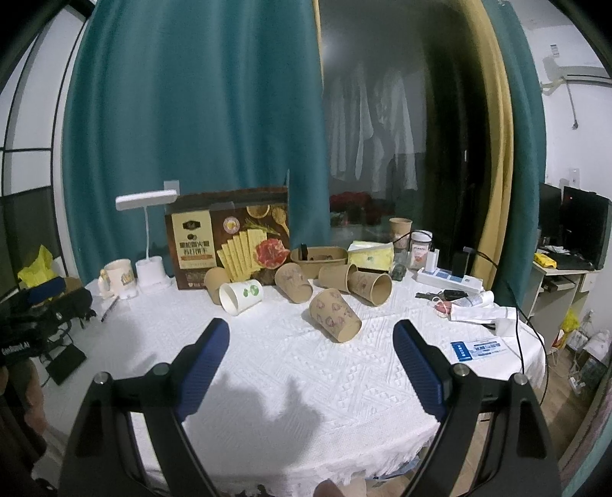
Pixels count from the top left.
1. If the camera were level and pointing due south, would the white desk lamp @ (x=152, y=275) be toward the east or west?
East.
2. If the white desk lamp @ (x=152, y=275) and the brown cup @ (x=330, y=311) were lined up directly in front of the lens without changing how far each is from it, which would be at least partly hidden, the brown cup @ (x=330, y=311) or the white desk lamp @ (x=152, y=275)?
The white desk lamp.
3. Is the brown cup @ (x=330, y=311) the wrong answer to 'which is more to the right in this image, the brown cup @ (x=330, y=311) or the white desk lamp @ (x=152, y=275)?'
No.
